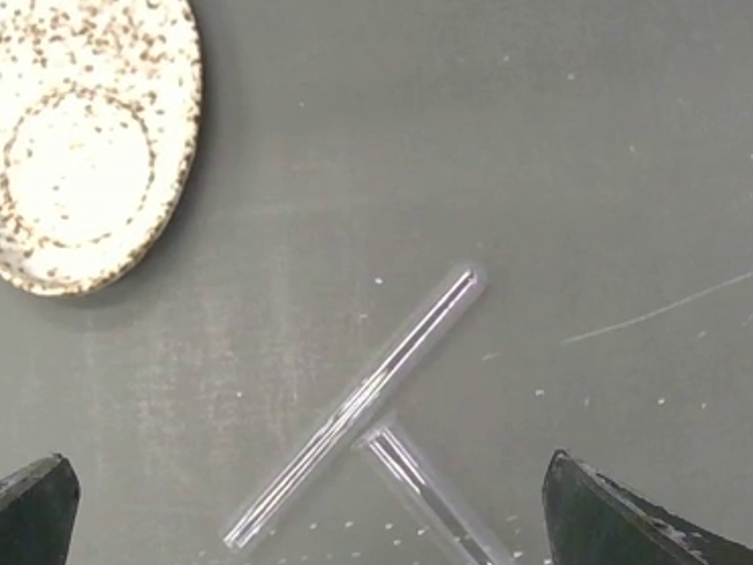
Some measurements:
Query: Pushing a blind up over this picture from the bottom, which disappears first: the round speckled disc at (x=70, y=70) or the test tube at (x=461, y=285)?
[1] the round speckled disc
[2] the test tube
Result: 2
Query: To set a cup at the far left of the pair in the image, next to which object should it go, the test tube at (x=461, y=285) or the round speckled disc at (x=70, y=70)?
[1] the test tube
[2] the round speckled disc
Result: 2
Query: If the camera image were accidentally flipped horizontally twice, which side of the gripper would the test tube at (x=461, y=285) be on, right or left?
[1] right
[2] left
Result: 1
Query: Hit the round speckled disc at (x=70, y=70) from its left side, as seen in the image: would it move toward the picture's middle?
[1] no
[2] yes
Result: 2
